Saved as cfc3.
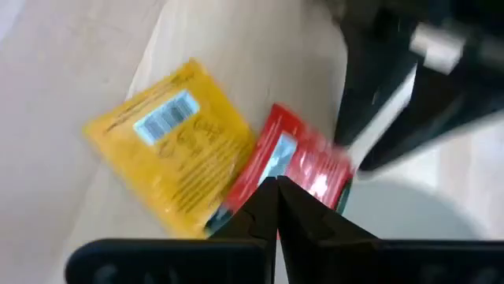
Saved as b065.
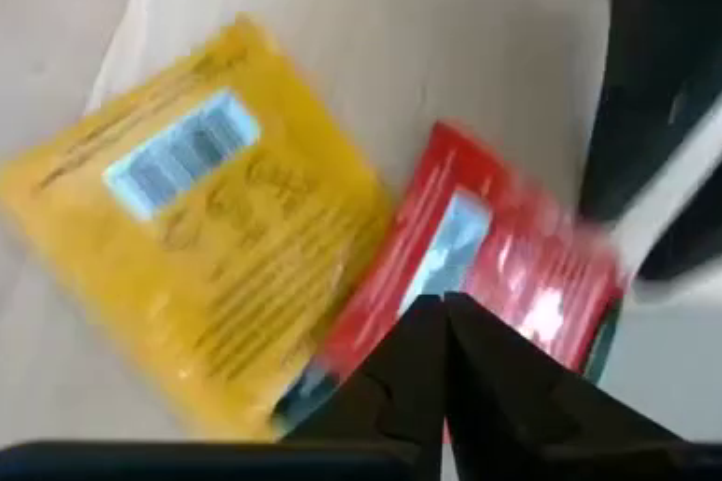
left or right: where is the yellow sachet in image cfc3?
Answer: left
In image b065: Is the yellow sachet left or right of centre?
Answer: left
